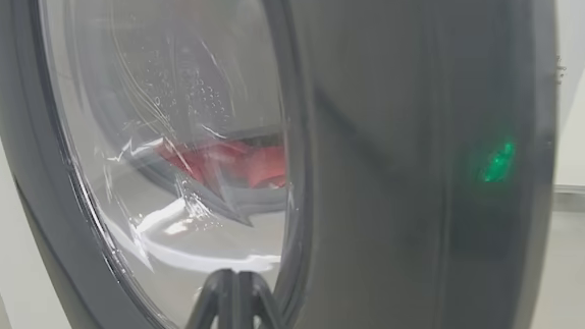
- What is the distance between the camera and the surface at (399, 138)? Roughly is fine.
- I'd estimate 95 mm.
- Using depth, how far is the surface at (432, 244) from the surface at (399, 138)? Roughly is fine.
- Roughly 21 mm in a straight line.
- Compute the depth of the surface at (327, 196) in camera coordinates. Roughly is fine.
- Looks like 112 mm.
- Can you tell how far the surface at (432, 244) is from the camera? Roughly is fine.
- Estimated at 96 mm.
